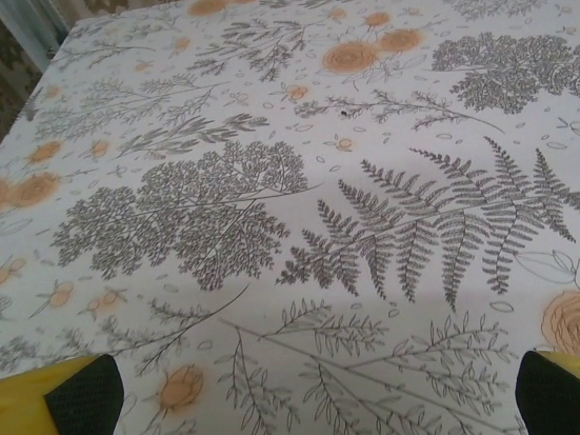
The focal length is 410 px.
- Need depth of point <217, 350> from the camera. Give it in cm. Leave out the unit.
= 18.8
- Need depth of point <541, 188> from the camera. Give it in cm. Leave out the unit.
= 20.5
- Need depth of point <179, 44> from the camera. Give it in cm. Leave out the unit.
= 37.0
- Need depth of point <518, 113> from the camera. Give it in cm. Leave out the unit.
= 23.9
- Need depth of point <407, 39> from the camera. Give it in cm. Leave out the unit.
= 30.8
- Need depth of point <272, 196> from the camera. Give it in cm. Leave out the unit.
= 23.8
